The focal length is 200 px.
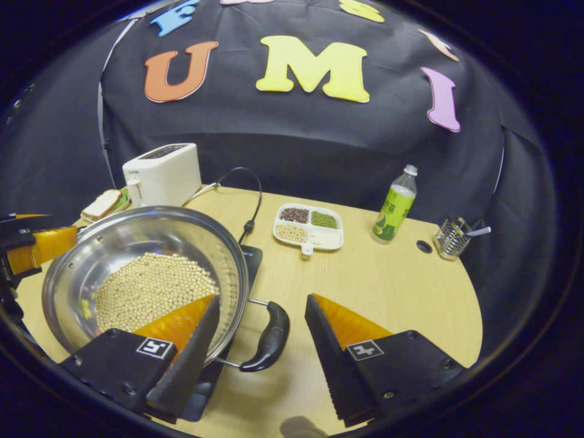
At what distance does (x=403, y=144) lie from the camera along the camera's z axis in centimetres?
54.0

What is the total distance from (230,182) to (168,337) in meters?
0.586

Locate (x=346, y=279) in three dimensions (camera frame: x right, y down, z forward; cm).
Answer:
(10.7, 12.8, 34.5)

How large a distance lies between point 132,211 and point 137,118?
1.892ft

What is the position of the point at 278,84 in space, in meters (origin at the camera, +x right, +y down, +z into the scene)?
(-0.019, -0.465, 0.458)

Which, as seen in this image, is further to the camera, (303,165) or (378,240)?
(303,165)

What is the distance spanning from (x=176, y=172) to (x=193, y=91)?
34.9 cm

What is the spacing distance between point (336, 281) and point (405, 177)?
0.284m

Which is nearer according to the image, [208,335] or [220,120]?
[208,335]

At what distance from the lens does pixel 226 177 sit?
1.932 ft

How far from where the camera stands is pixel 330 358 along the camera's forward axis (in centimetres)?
7.8

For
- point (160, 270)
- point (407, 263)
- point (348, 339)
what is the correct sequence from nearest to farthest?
1. point (348, 339)
2. point (160, 270)
3. point (407, 263)

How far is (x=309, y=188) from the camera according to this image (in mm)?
653

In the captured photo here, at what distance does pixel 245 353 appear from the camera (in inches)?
7.85

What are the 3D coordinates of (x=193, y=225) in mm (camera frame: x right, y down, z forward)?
(-135, 10, 242)

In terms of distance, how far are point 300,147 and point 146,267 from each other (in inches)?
21.51

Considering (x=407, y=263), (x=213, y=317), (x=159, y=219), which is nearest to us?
(x=213, y=317)

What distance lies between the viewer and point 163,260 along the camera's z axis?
0.230 metres

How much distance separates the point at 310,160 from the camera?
1.961 ft

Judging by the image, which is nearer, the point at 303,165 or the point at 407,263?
the point at 407,263

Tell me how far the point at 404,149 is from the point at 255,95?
51.9cm

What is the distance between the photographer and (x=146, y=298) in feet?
0.566

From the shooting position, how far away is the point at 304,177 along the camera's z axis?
63.2 centimetres
